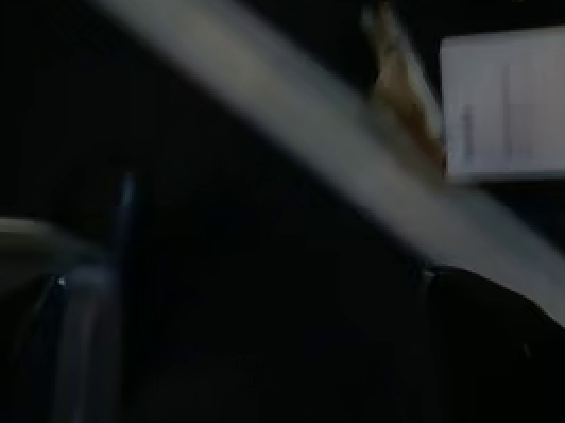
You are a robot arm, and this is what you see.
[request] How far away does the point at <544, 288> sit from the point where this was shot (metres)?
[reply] 0.707 m
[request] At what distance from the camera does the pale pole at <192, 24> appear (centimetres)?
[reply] 64.7 cm
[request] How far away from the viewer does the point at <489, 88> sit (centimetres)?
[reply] 65.4 cm
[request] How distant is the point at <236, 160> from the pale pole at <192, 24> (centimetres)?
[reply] 10.7 cm
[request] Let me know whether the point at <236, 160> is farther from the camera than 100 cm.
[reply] no
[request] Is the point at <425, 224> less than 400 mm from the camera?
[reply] no
